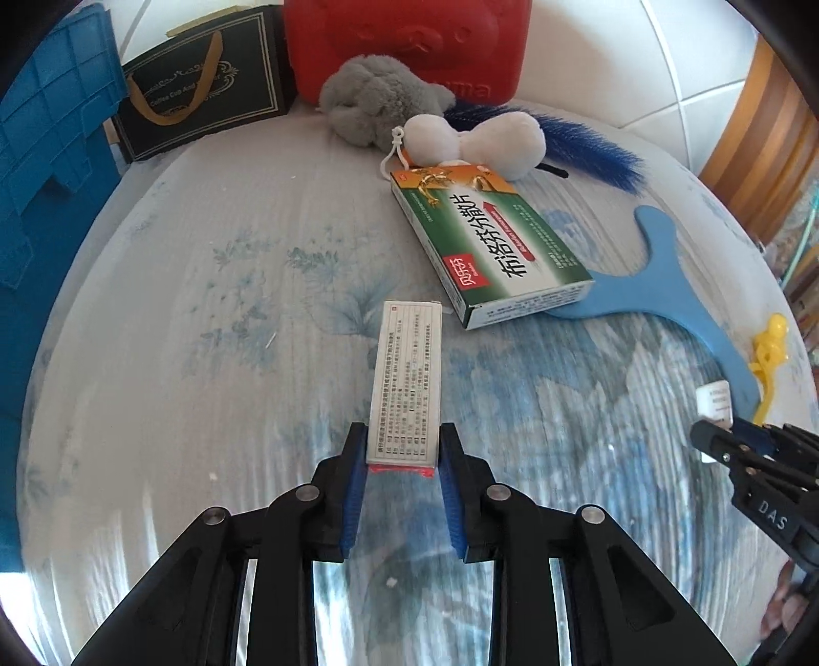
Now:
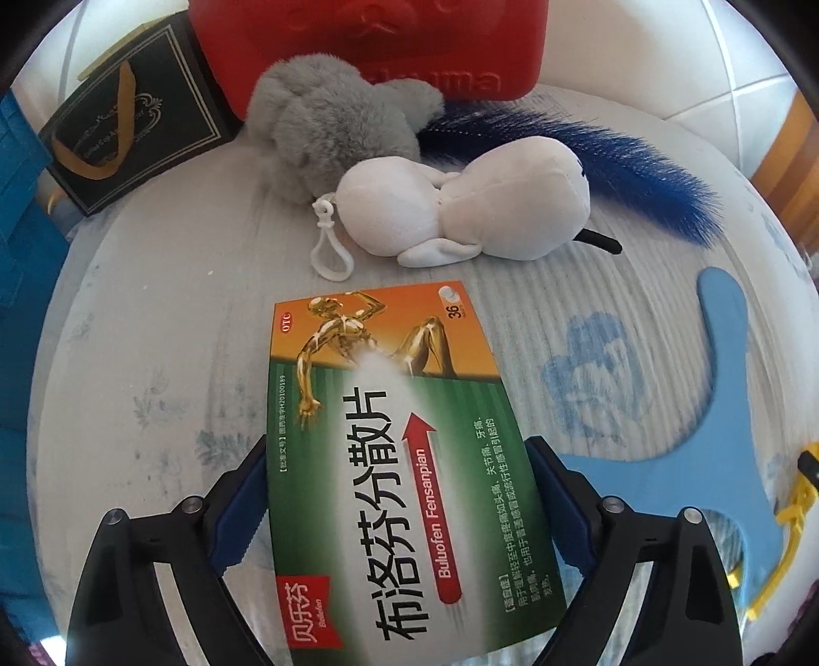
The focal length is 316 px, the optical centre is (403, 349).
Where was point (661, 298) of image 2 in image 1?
[602, 212]
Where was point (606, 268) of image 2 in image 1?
[561, 192]
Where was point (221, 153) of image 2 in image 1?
[281, 120]
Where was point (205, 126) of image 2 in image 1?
[267, 99]
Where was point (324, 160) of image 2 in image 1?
[394, 112]
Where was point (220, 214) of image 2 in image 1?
[294, 150]
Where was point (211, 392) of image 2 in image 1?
[301, 232]
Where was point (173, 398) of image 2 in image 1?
[262, 240]
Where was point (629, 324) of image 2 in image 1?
[580, 218]
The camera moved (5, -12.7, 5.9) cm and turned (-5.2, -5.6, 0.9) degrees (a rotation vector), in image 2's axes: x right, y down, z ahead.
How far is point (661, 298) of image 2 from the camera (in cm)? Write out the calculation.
Same point in image 1: (602, 212)
Lens distortion: too large to triangulate
Depth ≈ 15.1 cm
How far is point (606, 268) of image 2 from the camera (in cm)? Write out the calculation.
Same point in image 1: (561, 192)
Lens distortion: too large to triangulate
Depth ≈ 16.1 cm
